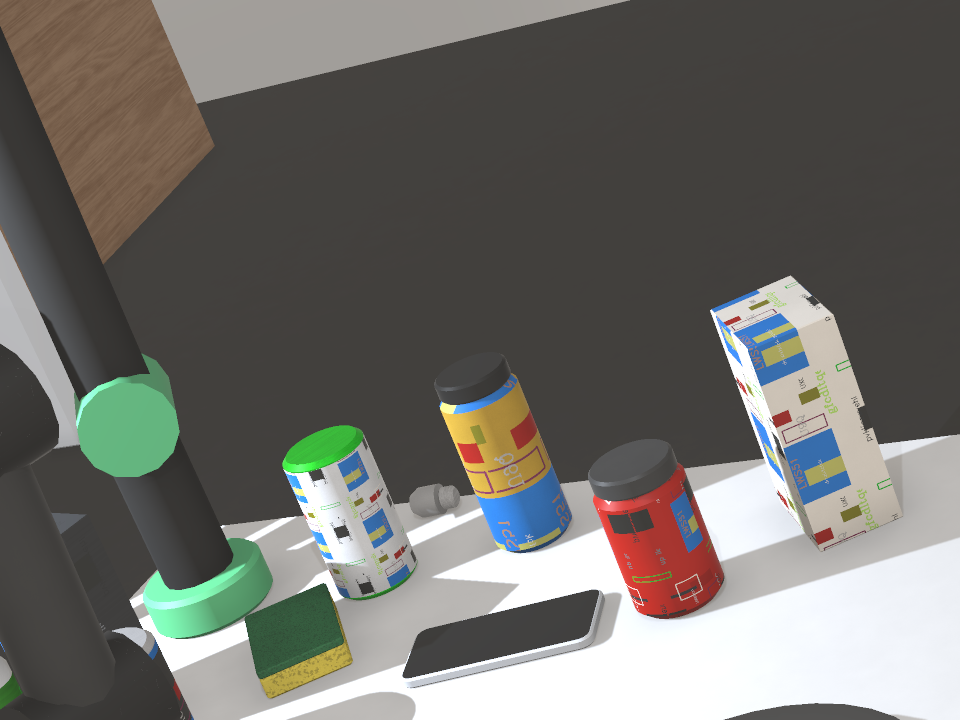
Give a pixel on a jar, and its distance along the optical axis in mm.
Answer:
(655, 529), 1653 mm

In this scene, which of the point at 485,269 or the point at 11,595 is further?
the point at 485,269

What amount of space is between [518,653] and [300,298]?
365.8 centimetres

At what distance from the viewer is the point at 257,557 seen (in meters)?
1.957

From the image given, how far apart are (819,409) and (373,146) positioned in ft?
15.134

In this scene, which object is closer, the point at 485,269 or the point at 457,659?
the point at 457,659

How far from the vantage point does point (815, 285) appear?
4.331 metres

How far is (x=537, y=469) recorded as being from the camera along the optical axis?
72.36 inches

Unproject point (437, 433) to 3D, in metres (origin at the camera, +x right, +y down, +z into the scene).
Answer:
(-0.075, 0.130, 4.354)

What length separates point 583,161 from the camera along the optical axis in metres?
5.464

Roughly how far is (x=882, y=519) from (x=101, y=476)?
3250 millimetres

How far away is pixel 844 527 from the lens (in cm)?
169.0

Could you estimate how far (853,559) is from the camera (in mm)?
1668

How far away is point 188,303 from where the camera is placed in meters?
5.587

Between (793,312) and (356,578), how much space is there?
42.2 cm

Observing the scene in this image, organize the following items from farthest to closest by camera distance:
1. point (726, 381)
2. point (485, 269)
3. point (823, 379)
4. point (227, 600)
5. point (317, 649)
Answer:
point (485, 269), point (726, 381), point (227, 600), point (317, 649), point (823, 379)

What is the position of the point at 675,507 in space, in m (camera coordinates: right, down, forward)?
(0.131, 0.099, 1.654)

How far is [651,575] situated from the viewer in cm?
166.8
